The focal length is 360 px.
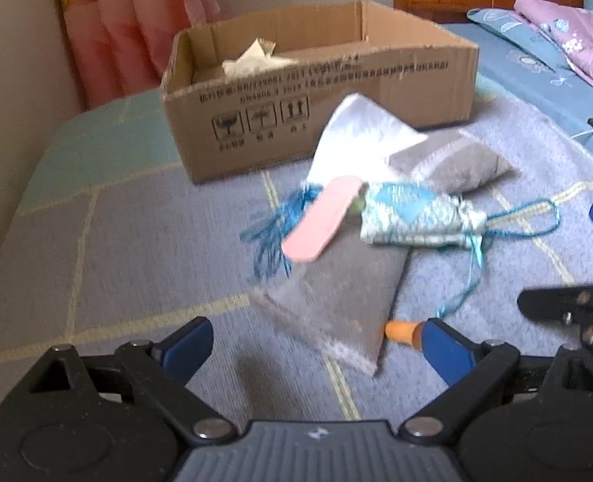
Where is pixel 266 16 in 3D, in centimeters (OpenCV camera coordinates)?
(-4.2, -28.2, 38.9)

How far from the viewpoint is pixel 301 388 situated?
15.3 centimetres

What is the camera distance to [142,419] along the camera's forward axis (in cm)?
5.9

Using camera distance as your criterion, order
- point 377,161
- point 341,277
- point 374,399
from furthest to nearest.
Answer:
point 377,161, point 341,277, point 374,399

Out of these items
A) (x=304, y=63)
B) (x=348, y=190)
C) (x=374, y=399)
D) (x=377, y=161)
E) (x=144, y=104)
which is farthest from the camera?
(x=144, y=104)

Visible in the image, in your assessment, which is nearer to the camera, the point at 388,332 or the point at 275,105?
the point at 388,332

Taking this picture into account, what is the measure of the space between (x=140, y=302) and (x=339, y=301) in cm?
11.5

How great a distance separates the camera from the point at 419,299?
6.98 inches

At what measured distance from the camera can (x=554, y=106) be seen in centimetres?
55.5

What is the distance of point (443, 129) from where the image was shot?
28.6cm

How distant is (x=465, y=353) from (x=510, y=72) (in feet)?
2.77

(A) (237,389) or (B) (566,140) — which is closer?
(A) (237,389)

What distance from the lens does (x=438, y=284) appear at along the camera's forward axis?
0.18 metres

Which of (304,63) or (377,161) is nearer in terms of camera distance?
(304,63)

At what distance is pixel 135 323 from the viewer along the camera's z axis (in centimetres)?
18.5

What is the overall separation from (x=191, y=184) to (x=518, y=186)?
247mm

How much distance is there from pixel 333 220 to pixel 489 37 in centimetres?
106.2

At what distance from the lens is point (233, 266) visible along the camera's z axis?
0.21 meters

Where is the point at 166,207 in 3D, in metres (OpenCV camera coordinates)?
(-0.095, -0.024, 0.250)

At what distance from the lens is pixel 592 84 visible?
2.007ft

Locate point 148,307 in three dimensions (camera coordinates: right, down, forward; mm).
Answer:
(-85, 38, 192)

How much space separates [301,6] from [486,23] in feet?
2.78

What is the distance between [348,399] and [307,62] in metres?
0.20
